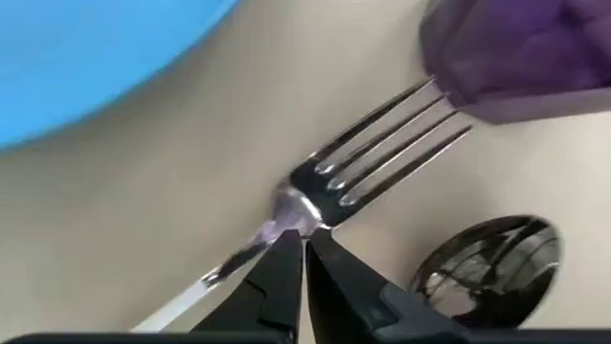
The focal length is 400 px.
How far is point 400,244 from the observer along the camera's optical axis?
139 mm

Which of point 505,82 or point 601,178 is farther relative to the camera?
point 601,178

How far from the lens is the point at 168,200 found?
12.9cm

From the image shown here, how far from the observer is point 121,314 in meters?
0.12

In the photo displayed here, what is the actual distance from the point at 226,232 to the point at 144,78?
0.06 meters

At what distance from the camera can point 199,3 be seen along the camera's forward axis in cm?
12.5

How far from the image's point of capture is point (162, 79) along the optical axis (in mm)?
133

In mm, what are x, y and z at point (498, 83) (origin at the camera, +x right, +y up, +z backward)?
(53, 24, -114)

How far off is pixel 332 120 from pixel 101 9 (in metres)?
0.09

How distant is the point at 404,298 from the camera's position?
0.227 ft

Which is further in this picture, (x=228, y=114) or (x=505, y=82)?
(x=228, y=114)

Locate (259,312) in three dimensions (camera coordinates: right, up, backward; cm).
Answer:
(-0.7, -2.2, -6.2)

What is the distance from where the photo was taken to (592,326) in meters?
0.15

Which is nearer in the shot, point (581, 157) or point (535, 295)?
point (535, 295)

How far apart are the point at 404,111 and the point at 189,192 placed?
0.262 feet

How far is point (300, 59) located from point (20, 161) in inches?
3.97

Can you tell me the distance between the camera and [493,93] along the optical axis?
0.393 feet
